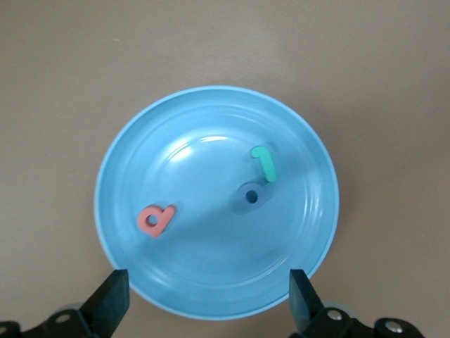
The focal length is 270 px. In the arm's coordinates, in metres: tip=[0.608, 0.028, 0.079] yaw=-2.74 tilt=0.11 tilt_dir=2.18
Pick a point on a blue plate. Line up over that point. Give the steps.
Blue plate: at (241, 228)
Going straight down, the gripper lands at: (213, 225)
Gap right in the image ≈ 0.025 m
Gap up in the image ≈ -0.004 m
Image right, in the arm's axes = (cos(yaw), sin(yaw)) = (cos(-2.74), sin(-2.74)) = (-0.920, -0.391)
Image up, in the arm's axes = (-sin(yaw), cos(yaw)) = (0.391, -0.920)
Move = gap right * image right + gap up * image up = 0.025 * (-0.920, -0.391) + (-0.004) * (0.391, -0.920) = (-0.025, -0.006) m
New position = tip + move = (0.608, 0.028) + (-0.025, -0.006) = (0.583, 0.022) m
Length of the move = sqrt((-0.025)^2 + (-0.006)^2) = 0.026 m
Already lined up (within 0.02 m)? 0.026 >= 0.02, so no
